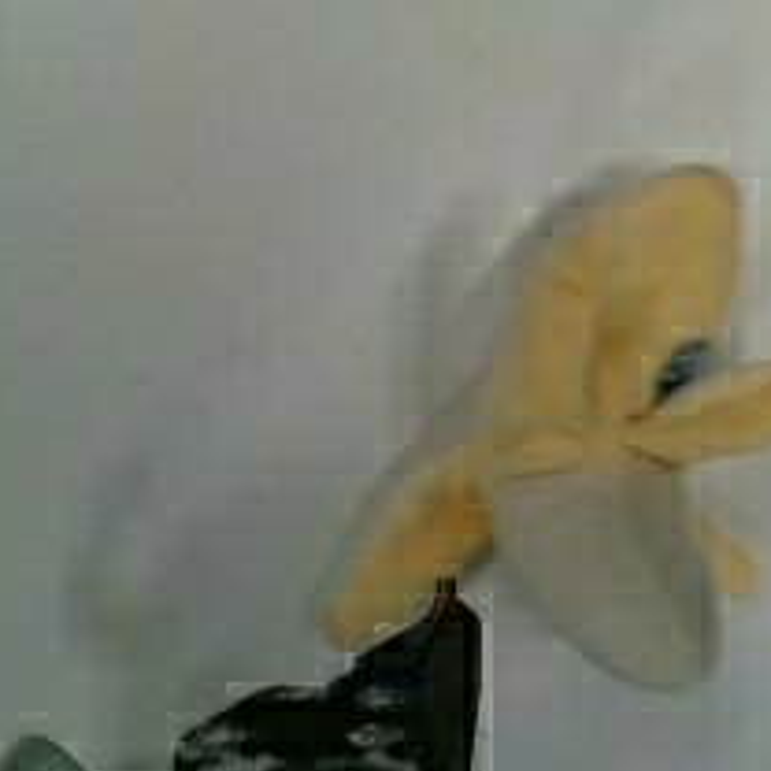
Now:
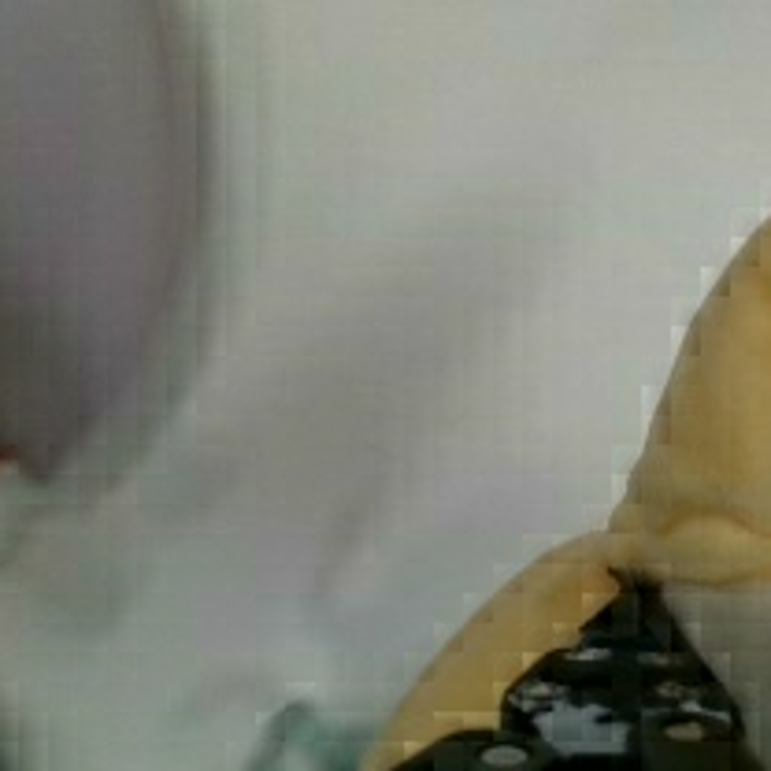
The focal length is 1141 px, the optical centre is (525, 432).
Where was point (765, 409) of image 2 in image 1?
moved
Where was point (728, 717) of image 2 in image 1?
on the gripper
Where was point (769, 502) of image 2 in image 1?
moved
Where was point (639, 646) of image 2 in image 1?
on the gripper
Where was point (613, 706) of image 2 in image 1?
on the gripper
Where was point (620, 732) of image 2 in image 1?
on the gripper
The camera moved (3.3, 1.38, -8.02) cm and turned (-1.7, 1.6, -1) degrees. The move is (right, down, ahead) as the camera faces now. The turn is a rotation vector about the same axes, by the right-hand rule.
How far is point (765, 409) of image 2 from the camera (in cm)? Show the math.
Same point in image 1: it moved, so can't triangulate
Estimated depth ~ 16.6 cm
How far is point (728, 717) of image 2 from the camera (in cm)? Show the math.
Same point in image 1: it moves with the camera, so can't triangulate
Estimated depth ~ 12.0 cm
